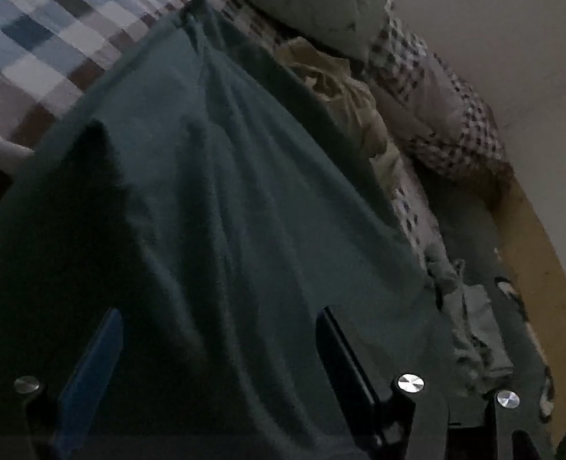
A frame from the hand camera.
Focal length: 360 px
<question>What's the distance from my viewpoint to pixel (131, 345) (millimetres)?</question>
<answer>133 mm</answer>
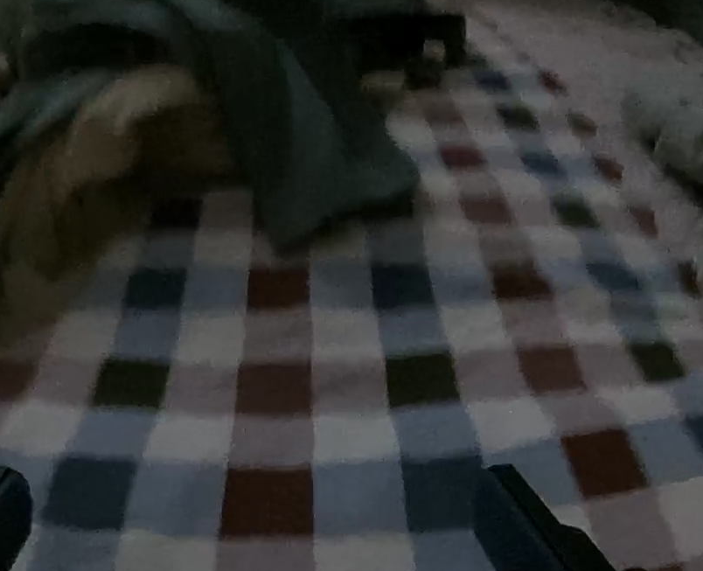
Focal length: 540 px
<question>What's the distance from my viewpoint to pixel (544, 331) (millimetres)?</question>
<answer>194 mm</answer>
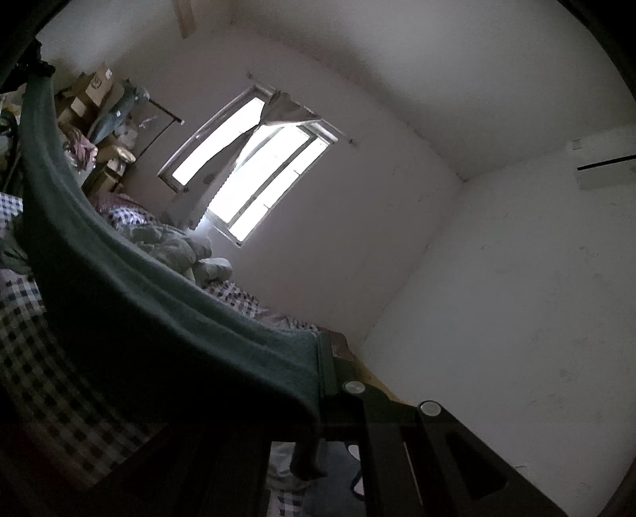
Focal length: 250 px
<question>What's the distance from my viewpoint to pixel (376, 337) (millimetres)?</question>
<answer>1706 mm</answer>
